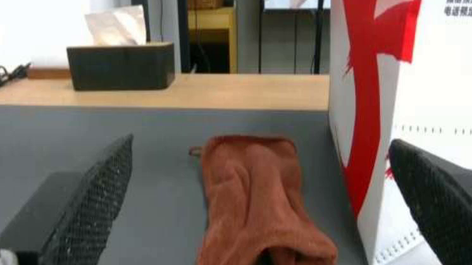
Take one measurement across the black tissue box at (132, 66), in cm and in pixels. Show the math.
Actual span ≈ 24.4 cm
Edge pixels: (69, 69), (173, 65)
Span in the image = √((173 - 69)² + (69 - 65)²) = 104 px
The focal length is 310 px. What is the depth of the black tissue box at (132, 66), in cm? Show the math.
Distance from the camera = focal length · actual span / span in the image = 310 · 24.4 / 104 = 72.7 cm
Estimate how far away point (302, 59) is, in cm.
263.1
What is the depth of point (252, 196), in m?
0.276
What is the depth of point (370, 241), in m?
0.248
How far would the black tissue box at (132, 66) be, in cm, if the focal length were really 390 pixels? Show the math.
Distance from the camera = focal length · actual span / span in the image = 390 · 24.4 / 104 = 91.5 cm
